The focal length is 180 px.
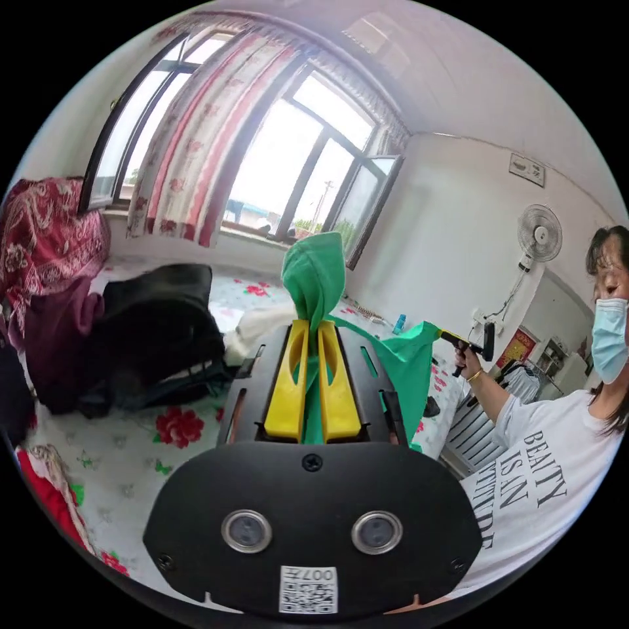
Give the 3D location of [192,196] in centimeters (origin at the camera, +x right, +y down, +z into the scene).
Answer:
(-105.7, -105.9, 113.6)

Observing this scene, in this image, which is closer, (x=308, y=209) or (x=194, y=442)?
(x=194, y=442)

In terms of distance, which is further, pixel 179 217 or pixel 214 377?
pixel 179 217

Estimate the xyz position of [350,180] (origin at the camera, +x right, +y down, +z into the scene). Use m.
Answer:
(0.452, -1.914, 2.066)

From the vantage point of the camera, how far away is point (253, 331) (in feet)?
2.06

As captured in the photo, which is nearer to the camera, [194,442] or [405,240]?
[194,442]

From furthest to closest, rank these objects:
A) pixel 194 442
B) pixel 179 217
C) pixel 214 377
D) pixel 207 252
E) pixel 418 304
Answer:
pixel 418 304, pixel 207 252, pixel 179 217, pixel 214 377, pixel 194 442

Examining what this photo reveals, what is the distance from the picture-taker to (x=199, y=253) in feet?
4.67

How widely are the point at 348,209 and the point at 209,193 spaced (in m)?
1.75

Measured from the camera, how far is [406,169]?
1752mm

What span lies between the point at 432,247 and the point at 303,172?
1754 millimetres

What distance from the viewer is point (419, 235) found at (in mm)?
1846

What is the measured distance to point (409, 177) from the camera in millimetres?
1753

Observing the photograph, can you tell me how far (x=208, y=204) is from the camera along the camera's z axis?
124.1 centimetres

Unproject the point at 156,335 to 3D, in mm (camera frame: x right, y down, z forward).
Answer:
(-405, 36, 360)

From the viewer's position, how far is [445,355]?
177.8cm

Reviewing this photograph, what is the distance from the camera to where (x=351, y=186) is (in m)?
2.11

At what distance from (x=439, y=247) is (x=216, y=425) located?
239.6 centimetres

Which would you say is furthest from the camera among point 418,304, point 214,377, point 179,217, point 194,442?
point 418,304

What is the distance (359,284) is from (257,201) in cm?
169.7

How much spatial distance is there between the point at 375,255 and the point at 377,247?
4.62 inches

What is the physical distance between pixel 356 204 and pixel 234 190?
5.039 ft

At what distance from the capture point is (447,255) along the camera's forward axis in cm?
166.3
